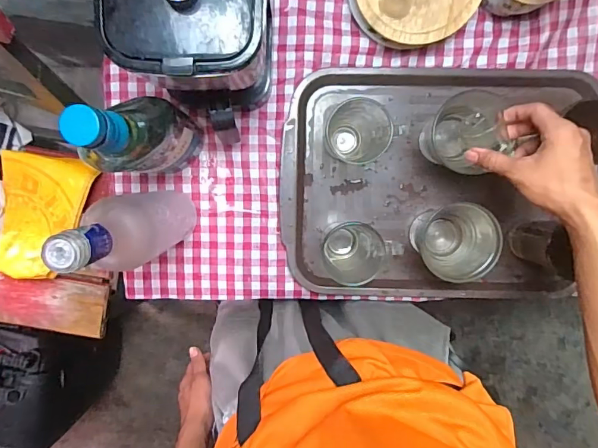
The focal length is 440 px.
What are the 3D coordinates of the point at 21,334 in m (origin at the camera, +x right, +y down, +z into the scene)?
(-0.574, 0.229, 0.870)

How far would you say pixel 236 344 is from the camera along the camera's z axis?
22.38 inches

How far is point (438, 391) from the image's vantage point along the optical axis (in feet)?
1.36

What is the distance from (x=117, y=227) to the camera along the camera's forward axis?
38.1cm

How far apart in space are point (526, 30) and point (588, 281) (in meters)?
0.35

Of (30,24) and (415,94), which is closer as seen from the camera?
(415,94)

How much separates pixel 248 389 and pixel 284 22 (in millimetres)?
458

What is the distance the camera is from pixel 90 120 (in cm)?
31.5

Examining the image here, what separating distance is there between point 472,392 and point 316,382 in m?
0.16

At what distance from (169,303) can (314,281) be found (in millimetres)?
804

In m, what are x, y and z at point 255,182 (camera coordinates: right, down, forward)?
(-0.061, -0.057, 0.600)

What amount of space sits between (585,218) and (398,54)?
314mm

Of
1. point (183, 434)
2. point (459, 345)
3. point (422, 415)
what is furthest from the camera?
point (459, 345)

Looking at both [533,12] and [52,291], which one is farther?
[52,291]

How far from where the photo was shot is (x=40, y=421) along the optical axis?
0.89 m

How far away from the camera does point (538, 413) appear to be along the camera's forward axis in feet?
4.38

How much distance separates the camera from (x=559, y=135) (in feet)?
1.42

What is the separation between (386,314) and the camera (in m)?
0.59

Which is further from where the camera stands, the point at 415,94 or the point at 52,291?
the point at 52,291

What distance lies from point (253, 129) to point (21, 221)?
54.5 cm

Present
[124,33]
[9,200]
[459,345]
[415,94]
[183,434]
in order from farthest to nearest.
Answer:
[459,345] > [9,200] > [415,94] > [183,434] > [124,33]

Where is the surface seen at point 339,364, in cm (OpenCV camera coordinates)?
(4.0, 14.4, 44.8)

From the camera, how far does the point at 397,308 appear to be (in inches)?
23.82
